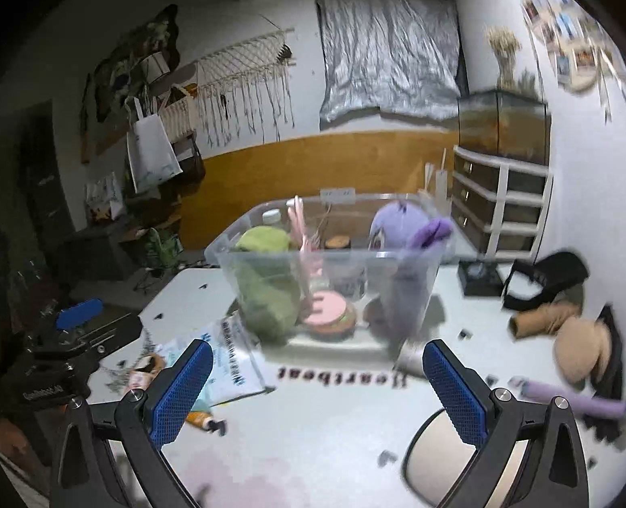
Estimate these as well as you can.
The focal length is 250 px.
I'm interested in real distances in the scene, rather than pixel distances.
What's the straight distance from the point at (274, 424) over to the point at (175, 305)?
46.6 centimeters
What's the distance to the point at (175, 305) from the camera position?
Roughly 61.4 centimeters.
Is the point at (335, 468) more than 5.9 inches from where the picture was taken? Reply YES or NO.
YES
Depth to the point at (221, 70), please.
95.0 centimeters from the camera.
